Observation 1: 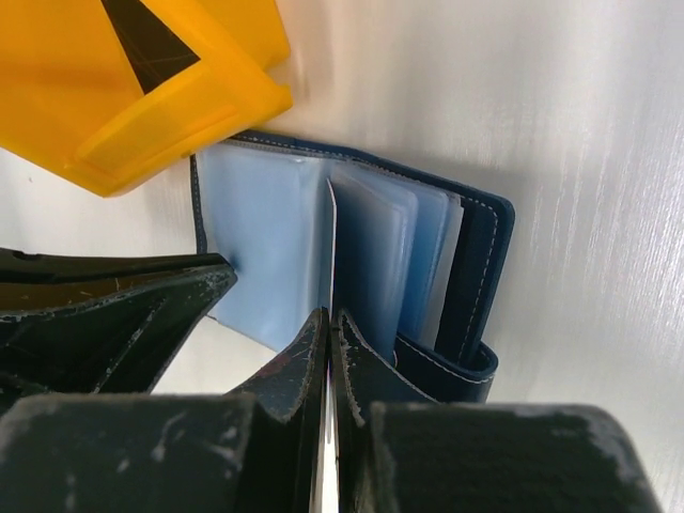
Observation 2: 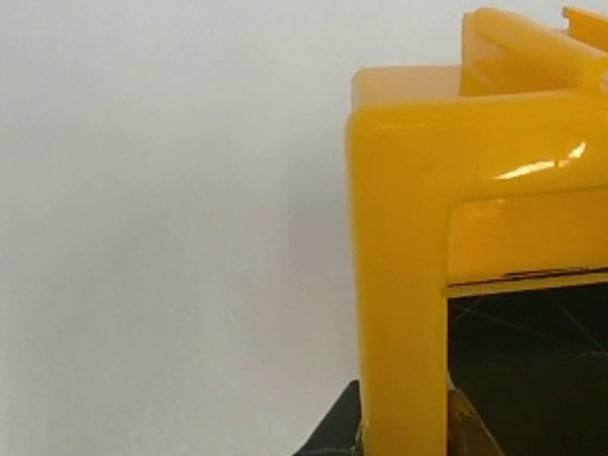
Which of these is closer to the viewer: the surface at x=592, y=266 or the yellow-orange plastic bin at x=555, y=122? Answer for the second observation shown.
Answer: yellow-orange plastic bin at x=555, y=122
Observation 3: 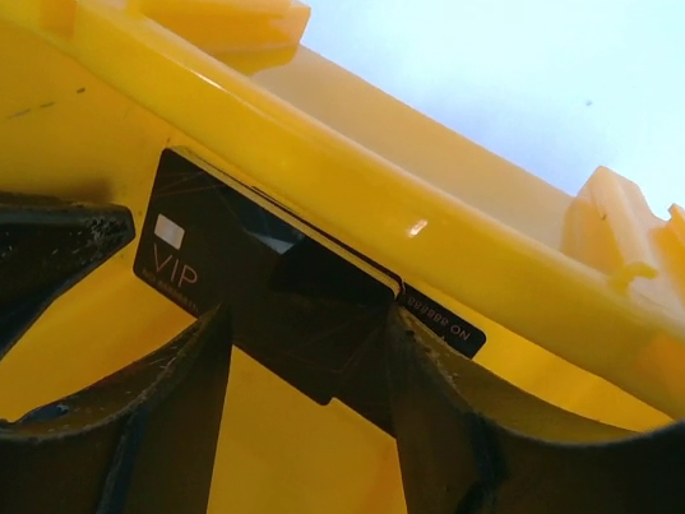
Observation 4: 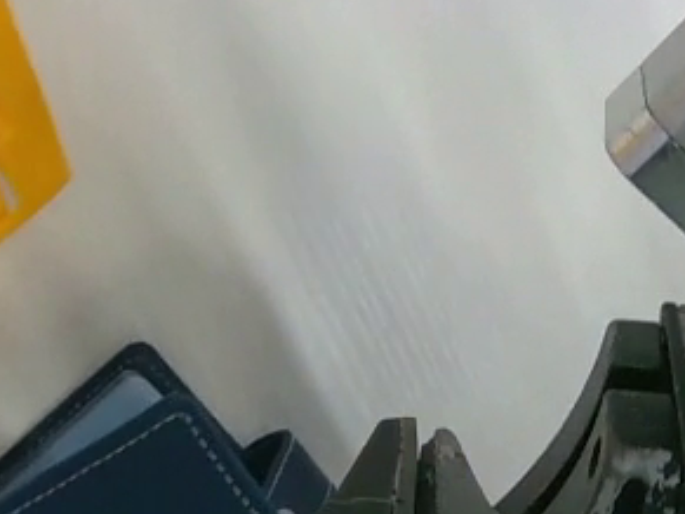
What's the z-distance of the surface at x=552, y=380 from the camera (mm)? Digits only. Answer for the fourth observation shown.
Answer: 317
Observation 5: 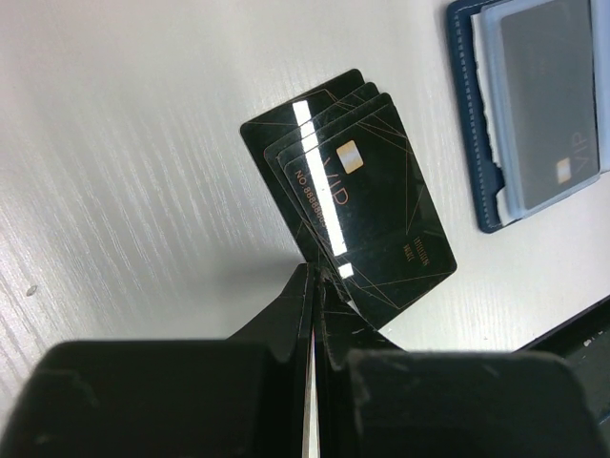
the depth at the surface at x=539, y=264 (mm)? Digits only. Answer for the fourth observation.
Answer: 323
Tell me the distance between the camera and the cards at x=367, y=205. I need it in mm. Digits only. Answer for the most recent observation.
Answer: 155
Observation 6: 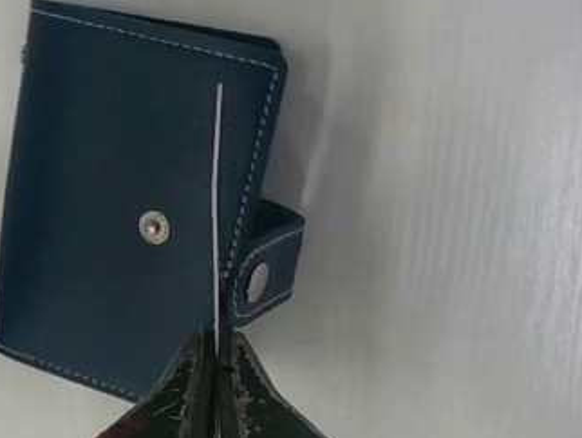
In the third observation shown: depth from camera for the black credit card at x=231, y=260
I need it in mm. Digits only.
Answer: 155
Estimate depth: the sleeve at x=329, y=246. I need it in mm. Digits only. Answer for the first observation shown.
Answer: 164
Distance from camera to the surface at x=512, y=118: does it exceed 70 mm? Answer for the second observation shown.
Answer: Yes
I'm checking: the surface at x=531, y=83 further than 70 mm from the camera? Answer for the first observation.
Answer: Yes
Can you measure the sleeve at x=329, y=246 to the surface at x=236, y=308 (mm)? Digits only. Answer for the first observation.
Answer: 75
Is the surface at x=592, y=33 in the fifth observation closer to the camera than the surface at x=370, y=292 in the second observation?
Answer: No
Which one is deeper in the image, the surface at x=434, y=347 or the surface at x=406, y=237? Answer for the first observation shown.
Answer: surface at x=434, y=347
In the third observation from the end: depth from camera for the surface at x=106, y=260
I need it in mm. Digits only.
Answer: 244
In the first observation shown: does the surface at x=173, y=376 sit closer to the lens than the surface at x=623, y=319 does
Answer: No
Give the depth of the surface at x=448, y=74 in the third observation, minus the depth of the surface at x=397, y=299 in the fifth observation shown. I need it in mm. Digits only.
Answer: 39
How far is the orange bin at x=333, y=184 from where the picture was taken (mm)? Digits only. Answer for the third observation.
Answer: 82
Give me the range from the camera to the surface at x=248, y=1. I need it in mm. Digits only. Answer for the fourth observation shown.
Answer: 281
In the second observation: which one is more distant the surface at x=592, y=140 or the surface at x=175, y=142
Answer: surface at x=175, y=142
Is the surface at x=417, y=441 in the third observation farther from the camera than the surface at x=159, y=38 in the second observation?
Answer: No
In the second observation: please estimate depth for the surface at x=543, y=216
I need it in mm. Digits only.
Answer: 173
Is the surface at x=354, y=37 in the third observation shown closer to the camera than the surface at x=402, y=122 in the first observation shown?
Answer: No
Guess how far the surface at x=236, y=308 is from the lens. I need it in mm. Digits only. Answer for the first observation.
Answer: 213
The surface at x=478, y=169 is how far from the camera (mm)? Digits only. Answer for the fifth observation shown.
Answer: 170
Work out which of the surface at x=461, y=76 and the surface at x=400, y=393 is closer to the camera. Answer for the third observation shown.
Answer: surface at x=400, y=393
